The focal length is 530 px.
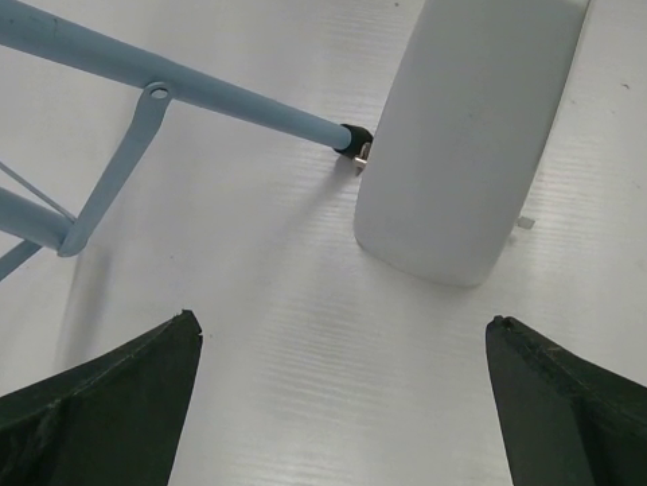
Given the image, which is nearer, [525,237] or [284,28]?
[525,237]

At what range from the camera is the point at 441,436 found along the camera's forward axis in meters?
0.287

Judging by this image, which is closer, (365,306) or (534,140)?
(534,140)

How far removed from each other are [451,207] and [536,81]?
0.256 feet

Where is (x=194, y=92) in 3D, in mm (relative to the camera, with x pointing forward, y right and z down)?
(210, -49, -58)

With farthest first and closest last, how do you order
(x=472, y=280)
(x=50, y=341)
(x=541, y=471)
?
(x=50, y=341), (x=472, y=280), (x=541, y=471)

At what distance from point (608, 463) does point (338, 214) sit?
10.07 inches

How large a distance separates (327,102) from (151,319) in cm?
17.2

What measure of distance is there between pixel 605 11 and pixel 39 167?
380 millimetres

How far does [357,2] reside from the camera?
354mm

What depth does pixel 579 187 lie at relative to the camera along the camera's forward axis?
0.310 m

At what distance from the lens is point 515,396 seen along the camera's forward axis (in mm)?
119

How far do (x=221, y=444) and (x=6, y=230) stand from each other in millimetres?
156

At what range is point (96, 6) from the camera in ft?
1.230

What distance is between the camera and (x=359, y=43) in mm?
347

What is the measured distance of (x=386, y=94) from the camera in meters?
0.338

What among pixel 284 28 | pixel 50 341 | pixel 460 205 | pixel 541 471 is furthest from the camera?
pixel 284 28

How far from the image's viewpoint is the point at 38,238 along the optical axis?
273 mm

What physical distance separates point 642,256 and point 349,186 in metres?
0.180

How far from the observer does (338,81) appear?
0.343m

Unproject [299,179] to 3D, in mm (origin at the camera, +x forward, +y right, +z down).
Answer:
(330, -14, -39)

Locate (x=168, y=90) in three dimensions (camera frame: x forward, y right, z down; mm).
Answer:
(200, -56, -55)

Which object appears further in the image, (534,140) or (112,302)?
(112,302)
